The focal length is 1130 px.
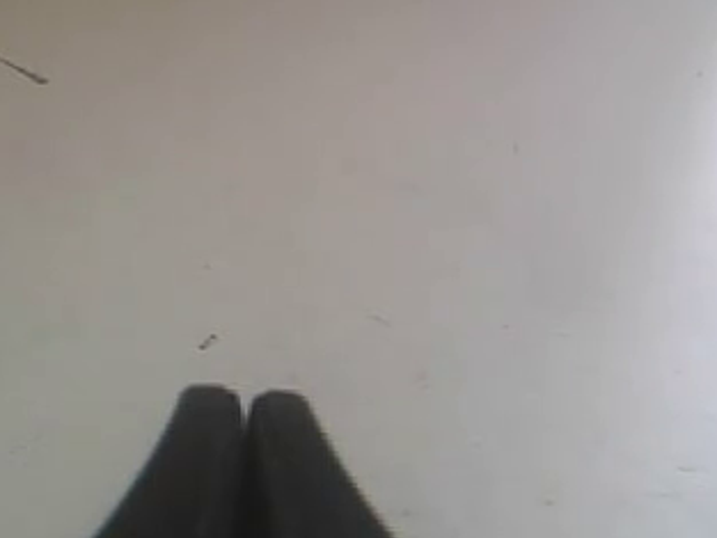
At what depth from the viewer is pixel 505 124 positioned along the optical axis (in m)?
0.426

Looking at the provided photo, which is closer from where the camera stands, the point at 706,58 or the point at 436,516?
the point at 436,516

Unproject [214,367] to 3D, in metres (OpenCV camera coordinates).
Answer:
(-0.041, 0.028, 0.322)

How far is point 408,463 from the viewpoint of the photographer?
30.4 centimetres

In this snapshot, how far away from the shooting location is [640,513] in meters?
0.298

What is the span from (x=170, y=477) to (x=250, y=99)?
344 mm

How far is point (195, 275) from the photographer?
0.350 metres

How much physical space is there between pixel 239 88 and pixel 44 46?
0.279ft

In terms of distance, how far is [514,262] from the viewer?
1.204 feet

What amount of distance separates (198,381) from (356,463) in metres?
0.050

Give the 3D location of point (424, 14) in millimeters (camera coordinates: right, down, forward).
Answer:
(29, -110, 487)

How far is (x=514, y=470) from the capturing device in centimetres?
30.5

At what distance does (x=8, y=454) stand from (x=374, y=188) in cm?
15.8

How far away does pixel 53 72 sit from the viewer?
0.432 metres

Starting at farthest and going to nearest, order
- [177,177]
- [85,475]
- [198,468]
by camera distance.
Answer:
[177,177], [85,475], [198,468]

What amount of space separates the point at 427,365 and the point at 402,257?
1.85 inches

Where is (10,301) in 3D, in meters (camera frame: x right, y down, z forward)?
(-0.105, 0.010, 0.334)

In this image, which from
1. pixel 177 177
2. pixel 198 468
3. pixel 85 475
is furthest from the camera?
pixel 177 177

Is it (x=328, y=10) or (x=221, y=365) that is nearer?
(x=221, y=365)

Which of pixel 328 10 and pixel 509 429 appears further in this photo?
pixel 328 10

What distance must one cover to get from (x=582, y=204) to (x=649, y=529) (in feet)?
0.423

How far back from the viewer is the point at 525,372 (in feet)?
1.089

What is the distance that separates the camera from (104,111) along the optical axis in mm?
414
